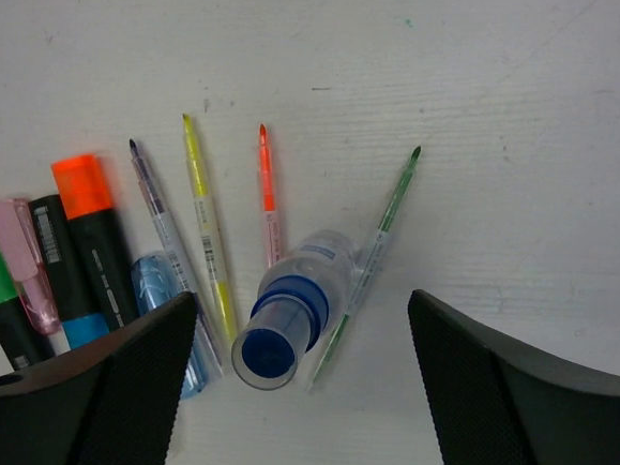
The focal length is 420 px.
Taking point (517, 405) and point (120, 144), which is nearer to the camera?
point (517, 405)

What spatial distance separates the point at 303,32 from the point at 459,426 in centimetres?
19.2

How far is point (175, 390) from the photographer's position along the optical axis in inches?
5.06

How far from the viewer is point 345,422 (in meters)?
0.238

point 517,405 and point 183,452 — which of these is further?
point 183,452

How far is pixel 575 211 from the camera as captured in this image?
0.673 feet

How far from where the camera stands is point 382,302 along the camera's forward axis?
0.226 metres

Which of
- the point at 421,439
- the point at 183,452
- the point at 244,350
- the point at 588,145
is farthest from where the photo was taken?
the point at 183,452

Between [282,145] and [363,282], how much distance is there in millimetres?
85

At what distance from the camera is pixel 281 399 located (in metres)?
0.243

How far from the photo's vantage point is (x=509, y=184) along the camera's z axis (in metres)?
0.209

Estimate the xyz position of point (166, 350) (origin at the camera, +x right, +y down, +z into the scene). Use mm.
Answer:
(-42, 34, 121)

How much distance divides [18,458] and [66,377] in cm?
1.8

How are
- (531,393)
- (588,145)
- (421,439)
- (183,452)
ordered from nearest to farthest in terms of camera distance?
(531,393)
(588,145)
(421,439)
(183,452)

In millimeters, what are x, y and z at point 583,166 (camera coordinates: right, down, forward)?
(131, -32, 202)

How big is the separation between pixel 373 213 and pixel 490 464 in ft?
0.481

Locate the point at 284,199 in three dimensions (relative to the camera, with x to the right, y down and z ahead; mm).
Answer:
(-14, -17, 228)

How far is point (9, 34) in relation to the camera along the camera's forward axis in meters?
0.241

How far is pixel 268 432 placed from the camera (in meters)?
0.247

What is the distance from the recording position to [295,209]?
22.8cm

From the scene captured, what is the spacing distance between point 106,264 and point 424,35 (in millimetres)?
207

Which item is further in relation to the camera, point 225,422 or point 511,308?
point 225,422

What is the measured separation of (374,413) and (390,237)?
3.95 inches
